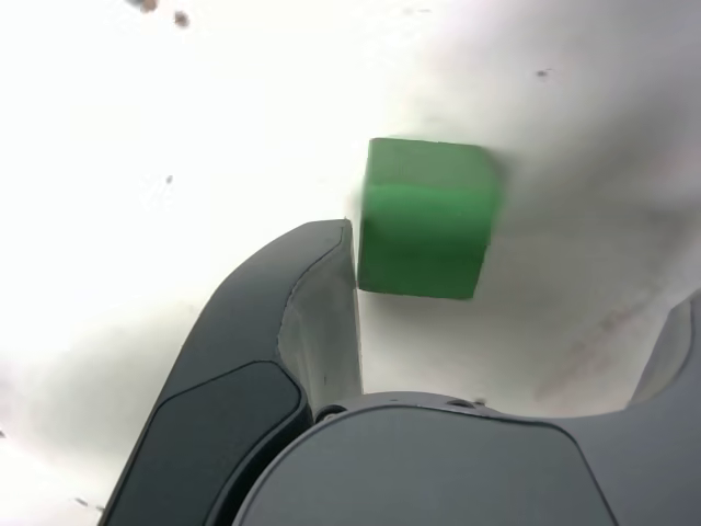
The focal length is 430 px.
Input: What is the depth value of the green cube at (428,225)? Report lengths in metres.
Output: Maybe 0.124 metres.
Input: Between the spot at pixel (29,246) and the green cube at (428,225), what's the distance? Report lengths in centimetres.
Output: It's about 19.0 centimetres.
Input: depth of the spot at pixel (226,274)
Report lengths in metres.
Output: 0.199 metres or so.
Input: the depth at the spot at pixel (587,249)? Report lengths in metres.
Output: Approximately 0.174 metres.
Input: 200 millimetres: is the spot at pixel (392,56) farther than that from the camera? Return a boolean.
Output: False
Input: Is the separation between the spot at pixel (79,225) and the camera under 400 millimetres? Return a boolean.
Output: True
